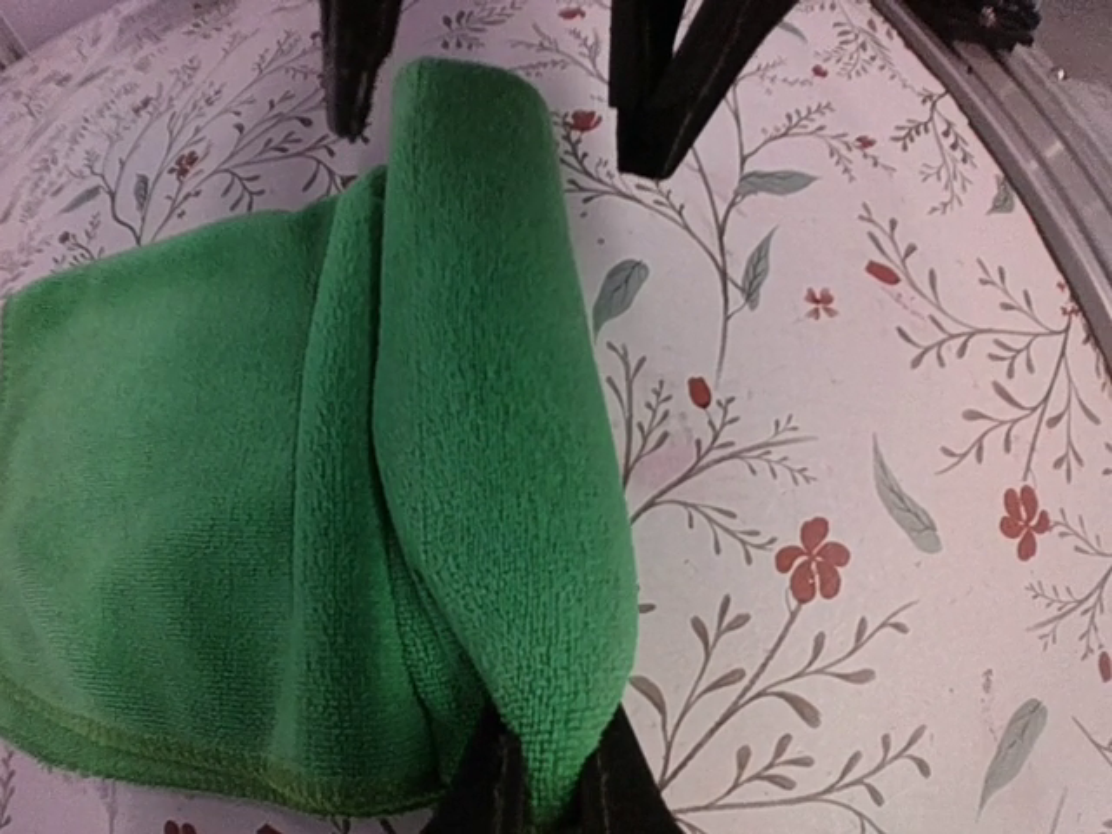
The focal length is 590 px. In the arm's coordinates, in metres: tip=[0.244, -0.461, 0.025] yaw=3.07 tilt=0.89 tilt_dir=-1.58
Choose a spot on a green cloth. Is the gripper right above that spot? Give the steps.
Green cloth: pixel (315, 504)
Where the gripper would land: (552, 708)
Offset right in the picture ≈ -0.043 m
Offset up in the picture ≈ 0.035 m
Picture right, in the arm's axes = (cos(yaw), sin(yaw)) = (cos(3.07), sin(3.07)) = (-0.997, 0.072)
Picture up, in the arm's axes = (-sin(yaw), cos(yaw)) = (-0.072, -0.997)
Move = offset right * picture right + offset up * picture up = -0.043 * (-0.997, 0.072) + 0.035 * (-0.072, -0.997) = (0.040, -0.038) m
Goal = tip + move = (0.244, -0.461) + (0.040, -0.038) = (0.284, -0.499) m
Length of the move = sqrt(0.040^2 + (-0.038)^2) = 0.055 m
Lined up (within 0.02 m)? 0.055 >= 0.02, so no
